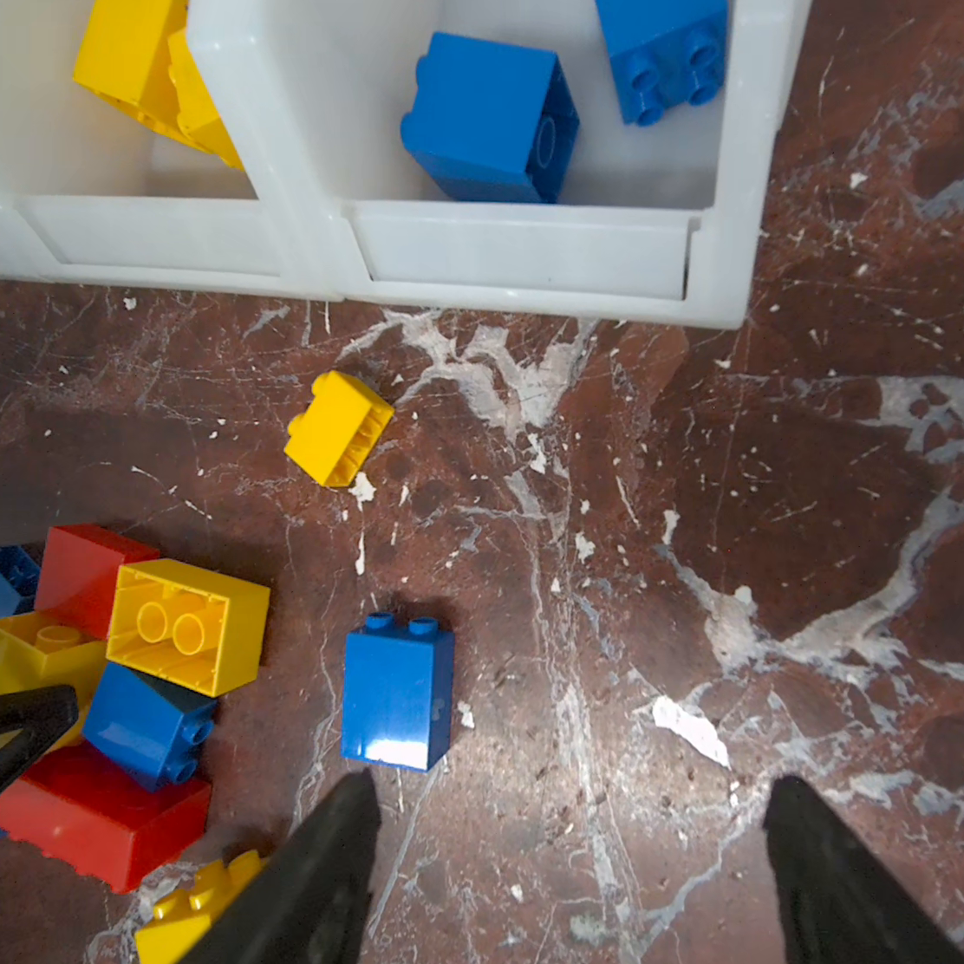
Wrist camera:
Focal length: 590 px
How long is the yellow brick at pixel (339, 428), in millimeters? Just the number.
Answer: 34
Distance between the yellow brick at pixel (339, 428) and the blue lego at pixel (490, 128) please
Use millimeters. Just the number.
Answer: 99
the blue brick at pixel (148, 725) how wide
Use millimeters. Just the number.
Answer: 43
